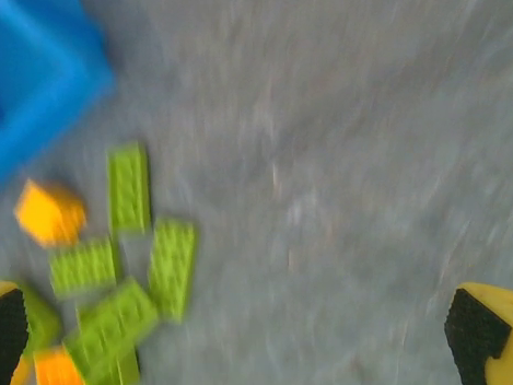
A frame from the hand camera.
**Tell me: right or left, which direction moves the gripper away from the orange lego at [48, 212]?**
Right.

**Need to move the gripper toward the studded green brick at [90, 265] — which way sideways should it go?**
Left.

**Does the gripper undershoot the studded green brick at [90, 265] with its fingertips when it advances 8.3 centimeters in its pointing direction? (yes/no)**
Yes.

